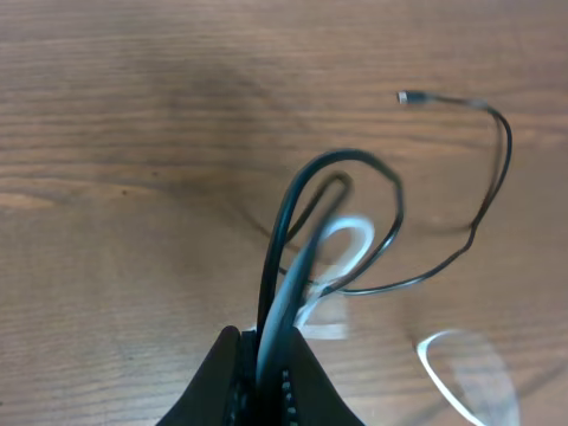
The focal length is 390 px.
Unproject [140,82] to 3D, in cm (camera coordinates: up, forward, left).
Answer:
(10.6, 30.5, 11.7)

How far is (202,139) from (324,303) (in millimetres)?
158

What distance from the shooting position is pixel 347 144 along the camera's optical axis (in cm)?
32.0

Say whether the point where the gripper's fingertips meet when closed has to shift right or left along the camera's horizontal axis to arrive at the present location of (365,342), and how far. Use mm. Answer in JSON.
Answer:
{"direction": "right", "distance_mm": 65}

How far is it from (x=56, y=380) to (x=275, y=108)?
256mm

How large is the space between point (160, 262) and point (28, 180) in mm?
116

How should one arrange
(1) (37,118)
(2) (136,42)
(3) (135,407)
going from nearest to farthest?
(3) (135,407), (1) (37,118), (2) (136,42)

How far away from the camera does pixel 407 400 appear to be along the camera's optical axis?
0.28 metres

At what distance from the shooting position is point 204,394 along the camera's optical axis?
6.2 cm

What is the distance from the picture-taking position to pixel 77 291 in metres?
0.26

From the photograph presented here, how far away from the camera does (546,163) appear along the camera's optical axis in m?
0.35

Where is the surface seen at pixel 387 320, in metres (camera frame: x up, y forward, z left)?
(-0.080, 0.292, -0.077)

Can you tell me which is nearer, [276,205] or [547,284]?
[276,205]

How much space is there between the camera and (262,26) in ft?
1.10

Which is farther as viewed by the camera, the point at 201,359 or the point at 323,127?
the point at 323,127

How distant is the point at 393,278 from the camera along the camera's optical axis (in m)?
0.30

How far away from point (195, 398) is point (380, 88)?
1.063 ft

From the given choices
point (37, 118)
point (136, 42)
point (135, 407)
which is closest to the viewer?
point (135, 407)

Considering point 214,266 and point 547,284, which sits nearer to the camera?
point 214,266

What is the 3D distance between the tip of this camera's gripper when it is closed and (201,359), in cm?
19.0

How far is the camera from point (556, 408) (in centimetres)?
29.7

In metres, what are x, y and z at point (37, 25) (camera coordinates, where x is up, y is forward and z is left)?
(0.155, 0.303, 0.203)

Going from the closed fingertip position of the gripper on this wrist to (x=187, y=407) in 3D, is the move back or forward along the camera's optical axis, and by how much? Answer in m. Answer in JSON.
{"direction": "back", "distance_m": 0.036}

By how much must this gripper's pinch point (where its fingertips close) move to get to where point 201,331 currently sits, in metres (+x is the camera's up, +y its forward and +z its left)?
(-0.050, 0.174, 0.052)

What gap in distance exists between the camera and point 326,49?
339mm

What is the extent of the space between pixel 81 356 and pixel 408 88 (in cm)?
33.5

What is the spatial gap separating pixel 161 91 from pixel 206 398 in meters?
0.29
